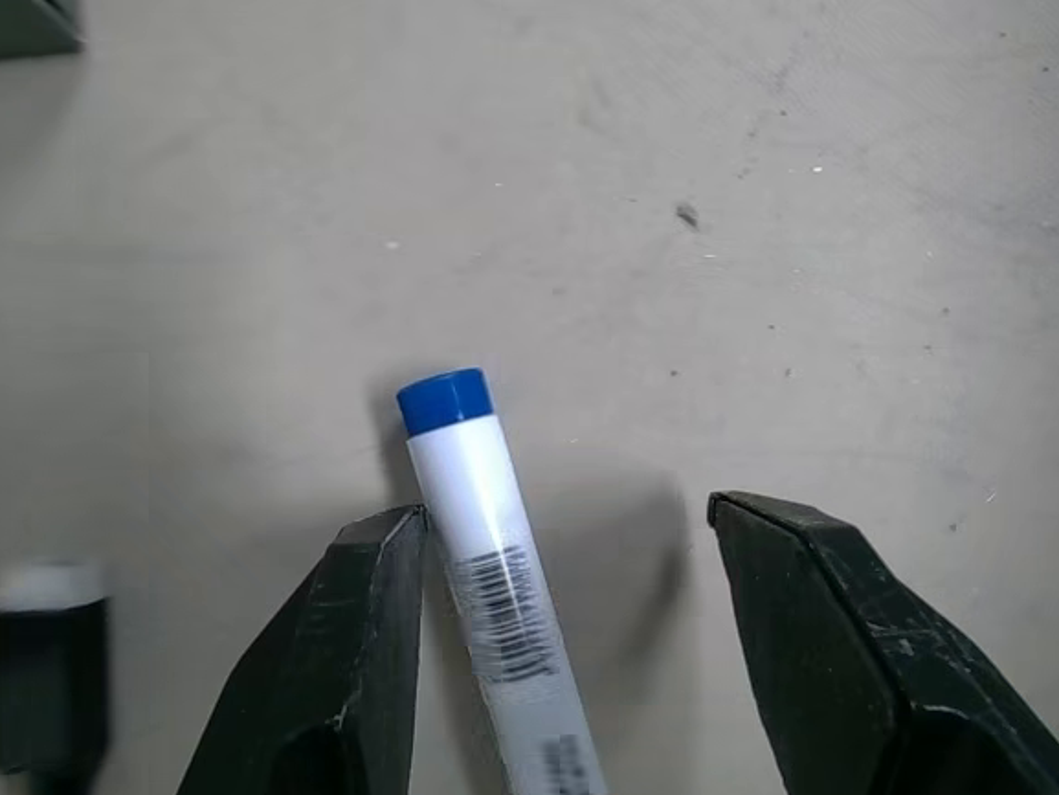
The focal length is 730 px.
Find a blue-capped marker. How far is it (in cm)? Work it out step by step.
Pixel: (496, 597)
Edge pixels: (464, 636), (556, 609)
Size in pixels = √((556 - 464)² + (636 - 609)²) = 96 px
Real size ≈ 1.4 cm
Depth = focal length · real size / size in pixels = 730 · 1.4 / 96 = 10.6 cm
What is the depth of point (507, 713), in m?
0.106
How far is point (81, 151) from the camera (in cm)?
11.5
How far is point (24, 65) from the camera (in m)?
0.115
